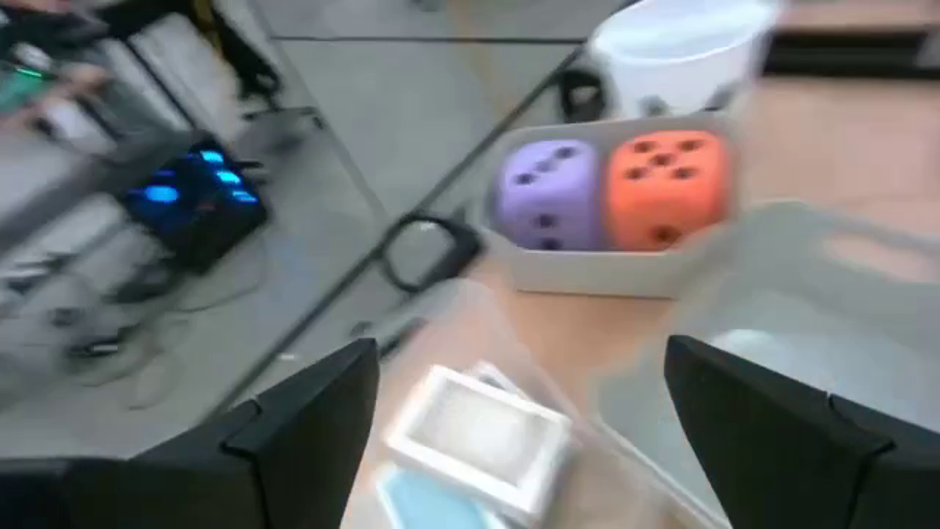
In gripper coordinates, the vertical delta from the gripper's pointing axis to the card @ 472,428 is 130mm down.
Depth-wise, along the approach, the purple die @ 551,200 lies in front of the fingers by 265mm.
The side of the gripper that the purple die @ 551,200 is on is the right.
The approach depth from the fingertips to the card @ 472,428 is about 136mm.
The orange die @ 661,191 lies ahead of the gripper tips, along the gripper axis, by 235mm.
Horizontally, the orange die @ 661,191 is offset from the gripper to the right.
Compared with the fingertips, the card @ 472,428 sits off to the side by 12mm left.
